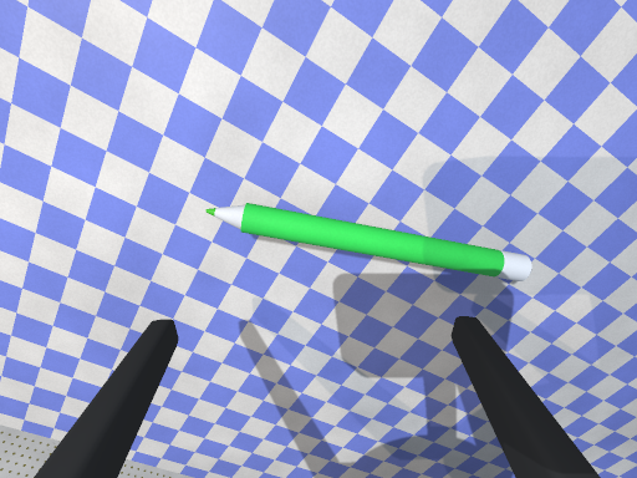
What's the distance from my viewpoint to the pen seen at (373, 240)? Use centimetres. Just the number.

11.9

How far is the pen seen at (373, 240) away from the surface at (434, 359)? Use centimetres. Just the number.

8.2

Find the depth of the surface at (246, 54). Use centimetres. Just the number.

10.1

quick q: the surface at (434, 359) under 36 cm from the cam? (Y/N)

Y

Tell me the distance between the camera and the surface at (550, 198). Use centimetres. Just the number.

12.5

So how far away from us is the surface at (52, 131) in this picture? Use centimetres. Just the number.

10.9

